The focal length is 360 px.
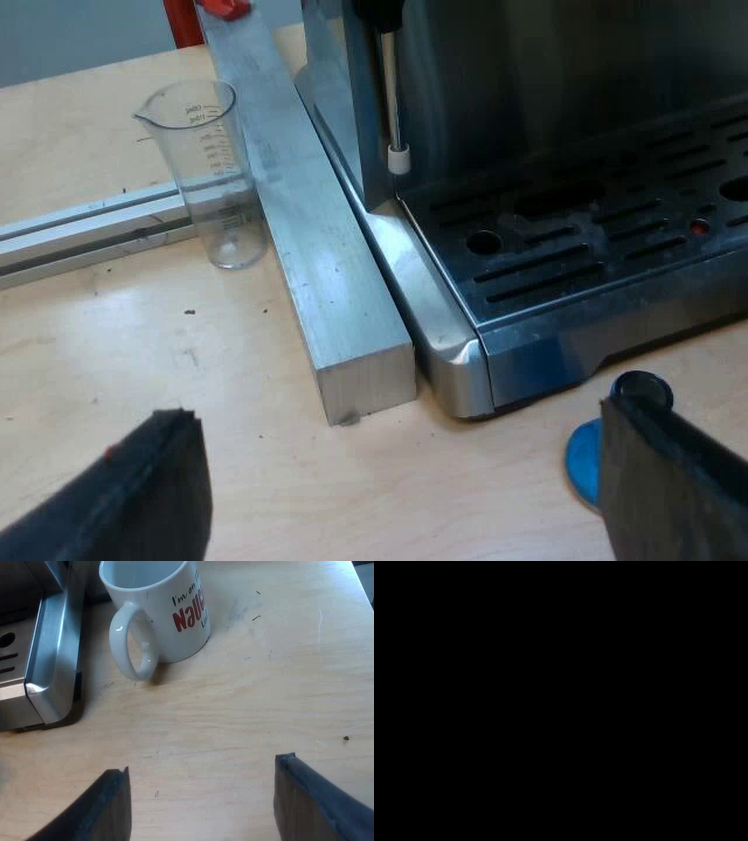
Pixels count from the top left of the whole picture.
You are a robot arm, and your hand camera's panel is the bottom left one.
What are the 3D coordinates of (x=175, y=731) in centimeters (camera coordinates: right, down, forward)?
(-1.5, 2.2, 32.0)

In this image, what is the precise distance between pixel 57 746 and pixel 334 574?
13.10 inches

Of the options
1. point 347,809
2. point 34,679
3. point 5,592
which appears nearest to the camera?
point 347,809

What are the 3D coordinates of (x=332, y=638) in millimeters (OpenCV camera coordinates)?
(131, -64, 336)

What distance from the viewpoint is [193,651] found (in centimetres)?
35.8

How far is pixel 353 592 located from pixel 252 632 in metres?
0.109

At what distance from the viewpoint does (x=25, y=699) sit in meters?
0.311

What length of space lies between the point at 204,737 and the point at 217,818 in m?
0.070

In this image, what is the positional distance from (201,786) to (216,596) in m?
0.221

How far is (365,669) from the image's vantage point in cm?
31.2

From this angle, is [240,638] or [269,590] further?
[269,590]

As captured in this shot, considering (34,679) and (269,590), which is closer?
(34,679)

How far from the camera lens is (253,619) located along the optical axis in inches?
14.59

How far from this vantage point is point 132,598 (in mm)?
292

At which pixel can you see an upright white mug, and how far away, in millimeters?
(169, 614), 309 millimeters

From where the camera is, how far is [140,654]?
1.243 ft

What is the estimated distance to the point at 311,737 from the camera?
0.289 meters

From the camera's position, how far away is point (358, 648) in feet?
1.066
